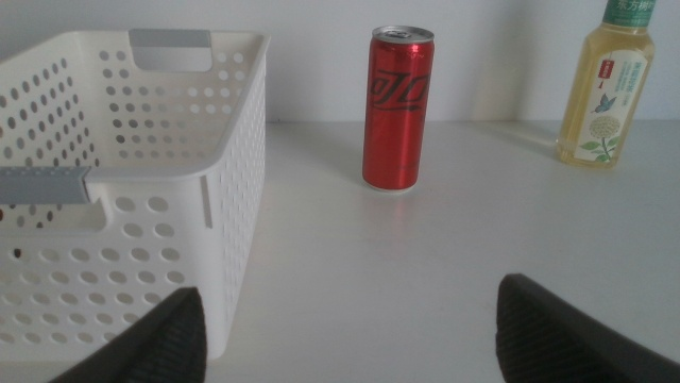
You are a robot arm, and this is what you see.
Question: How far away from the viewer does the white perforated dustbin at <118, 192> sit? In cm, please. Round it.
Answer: approx. 22 cm

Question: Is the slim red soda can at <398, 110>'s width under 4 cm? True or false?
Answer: false

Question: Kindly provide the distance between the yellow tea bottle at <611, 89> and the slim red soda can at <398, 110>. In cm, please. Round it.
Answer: approx. 23 cm

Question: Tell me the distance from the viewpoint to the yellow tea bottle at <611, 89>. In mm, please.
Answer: approx. 480 mm

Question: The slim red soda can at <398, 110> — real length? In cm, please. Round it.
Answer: approx. 15 cm

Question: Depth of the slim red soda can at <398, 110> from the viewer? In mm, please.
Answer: approx. 416 mm

